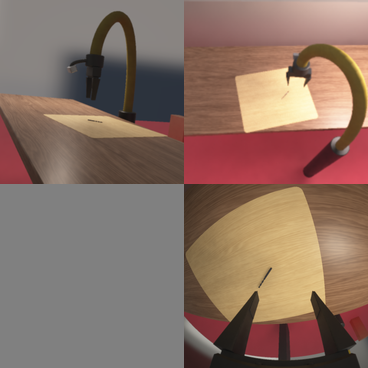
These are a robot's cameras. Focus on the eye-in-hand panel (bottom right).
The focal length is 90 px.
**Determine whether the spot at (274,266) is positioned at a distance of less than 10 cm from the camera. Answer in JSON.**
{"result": false}

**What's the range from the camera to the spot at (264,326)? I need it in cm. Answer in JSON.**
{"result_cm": 158.0}

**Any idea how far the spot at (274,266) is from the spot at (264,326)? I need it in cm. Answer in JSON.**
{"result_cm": 171.4}

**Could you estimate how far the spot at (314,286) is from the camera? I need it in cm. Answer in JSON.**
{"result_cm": 21.2}

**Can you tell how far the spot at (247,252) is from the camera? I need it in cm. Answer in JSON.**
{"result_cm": 18.5}

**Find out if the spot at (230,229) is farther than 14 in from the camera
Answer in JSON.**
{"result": false}

